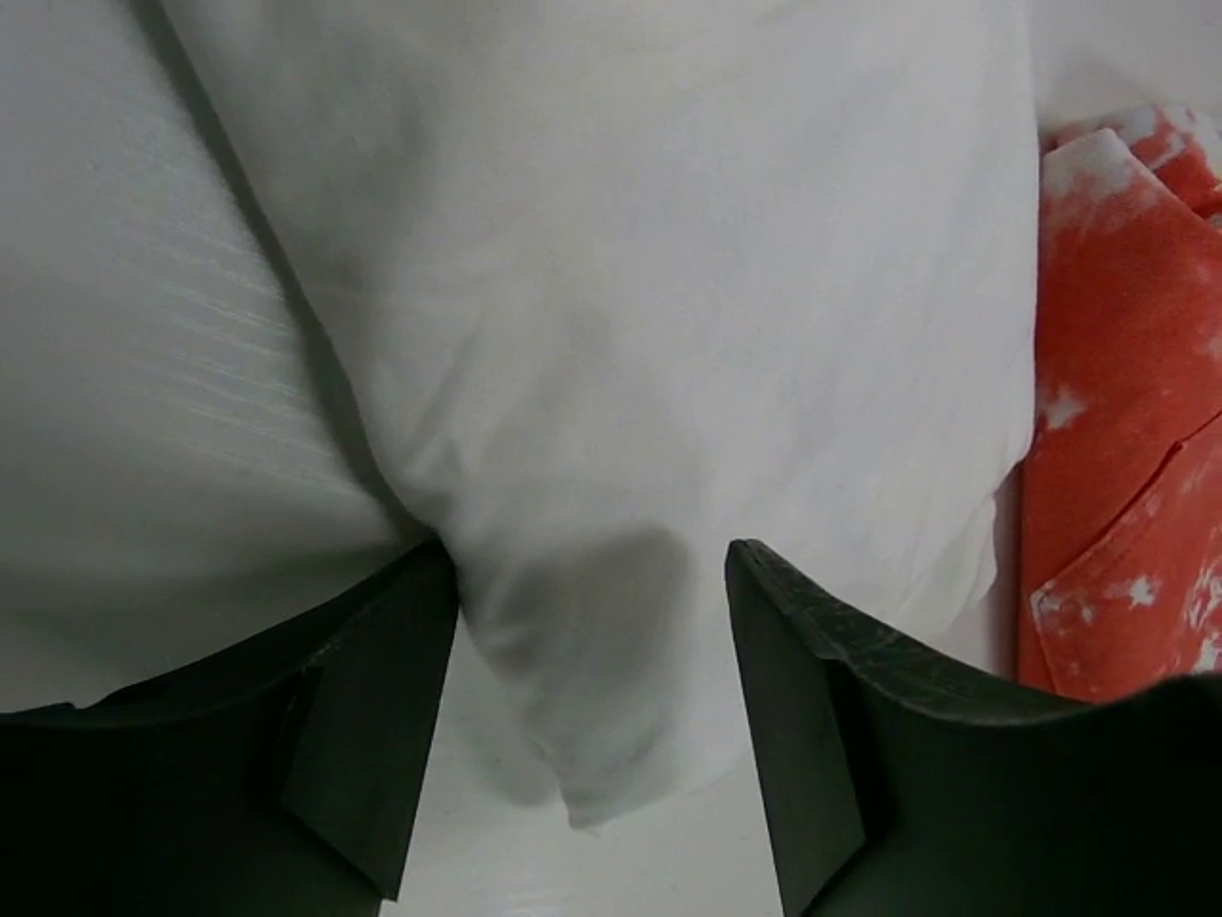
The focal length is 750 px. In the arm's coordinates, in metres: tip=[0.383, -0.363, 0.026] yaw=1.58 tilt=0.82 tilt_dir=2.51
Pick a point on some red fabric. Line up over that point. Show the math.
Red fabric: pixel (1121, 472)
Going straight down, the gripper lands at: (587, 550)
Gap right in the image: about 0.180 m
Gap up in the image: about -0.008 m (as if seen from straight overhead; perspective puts the point's pixel above the landing spot)
Image right, in the arm's axes = (cos(yaw), sin(yaw)) = (cos(1.58), sin(1.58)) = (-0.009, 1.000)
Image up, in the arm's axes = (-sin(yaw), cos(yaw)) = (-1.000, -0.009)
Move = gap right * image right + gap up * image up = 0.180 * (-0.009, 1.000) + (-0.008) * (-1.000, -0.009) = (0.006, 0.180) m
New position = tip + move = (0.383, -0.363) + (0.006, 0.180) = (0.389, -0.183) m
Length of the move = sqrt(0.006^2 + 0.180^2) = 0.180 m
Lined up to begin with (within 0.02 m)? 0.180 >= 0.02, so no
